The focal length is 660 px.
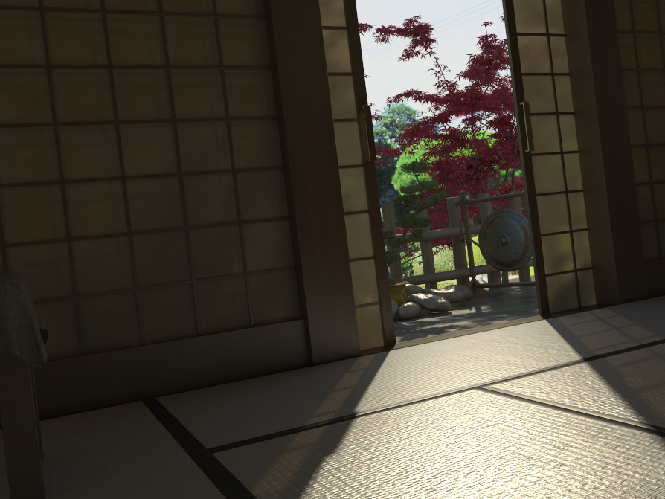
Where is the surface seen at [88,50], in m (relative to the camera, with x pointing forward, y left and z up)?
(2.92, 1.08, 0.88)

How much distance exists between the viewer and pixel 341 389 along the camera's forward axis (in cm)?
258

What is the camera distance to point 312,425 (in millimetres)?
2102

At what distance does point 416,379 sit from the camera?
8.49ft

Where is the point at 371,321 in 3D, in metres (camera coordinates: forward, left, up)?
(3.56, -0.21, -0.39)

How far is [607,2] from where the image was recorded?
13.4ft

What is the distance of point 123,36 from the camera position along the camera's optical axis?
9.78 feet

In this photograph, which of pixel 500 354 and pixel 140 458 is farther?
pixel 500 354

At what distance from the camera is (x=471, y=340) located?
131 inches

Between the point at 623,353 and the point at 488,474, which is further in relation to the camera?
the point at 623,353

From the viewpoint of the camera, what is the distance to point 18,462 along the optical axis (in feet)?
5.44

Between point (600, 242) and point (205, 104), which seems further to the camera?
point (600, 242)

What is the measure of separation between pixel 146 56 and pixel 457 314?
326 cm

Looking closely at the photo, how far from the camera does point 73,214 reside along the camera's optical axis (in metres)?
2.86

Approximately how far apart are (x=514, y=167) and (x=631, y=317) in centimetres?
487

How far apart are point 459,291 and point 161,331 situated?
11.0 feet

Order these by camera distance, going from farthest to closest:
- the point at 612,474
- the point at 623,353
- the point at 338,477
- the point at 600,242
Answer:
the point at 600,242, the point at 623,353, the point at 338,477, the point at 612,474

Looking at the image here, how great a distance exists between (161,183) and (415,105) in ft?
26.6

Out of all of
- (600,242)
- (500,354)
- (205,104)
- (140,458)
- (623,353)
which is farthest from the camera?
(600,242)

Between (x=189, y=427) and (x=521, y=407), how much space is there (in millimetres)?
1101

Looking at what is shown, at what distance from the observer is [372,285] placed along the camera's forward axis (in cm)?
357

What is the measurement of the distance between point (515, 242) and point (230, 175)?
3.64 meters

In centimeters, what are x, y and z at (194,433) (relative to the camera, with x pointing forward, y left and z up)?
(218, 45, -61)
